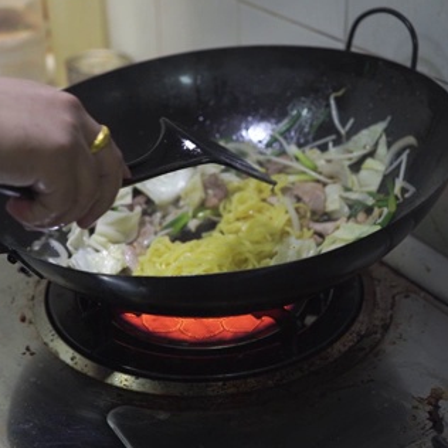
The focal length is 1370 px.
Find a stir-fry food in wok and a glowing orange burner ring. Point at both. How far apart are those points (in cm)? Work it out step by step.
Stir-fry food in wok: pixel (248, 207), depth ≈ 106.1 cm
Glowing orange burner ring: pixel (199, 328), depth ≈ 97.1 cm
Difference in the image plane ≈ 9.1 cm
Depth difference = 106.1 - 97.1 = 9.0 cm
Total distance = √(difference in the image plane² + depth difference²) = √(9.1² + 9.0²) = 12.8 cm
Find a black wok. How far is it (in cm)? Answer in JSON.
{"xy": [236, 116], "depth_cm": 113.6}
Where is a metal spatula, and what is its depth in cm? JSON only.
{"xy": [172, 158], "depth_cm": 95.3}
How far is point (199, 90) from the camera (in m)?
1.130
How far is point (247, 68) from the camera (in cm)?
112.7
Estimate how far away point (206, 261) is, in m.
0.994
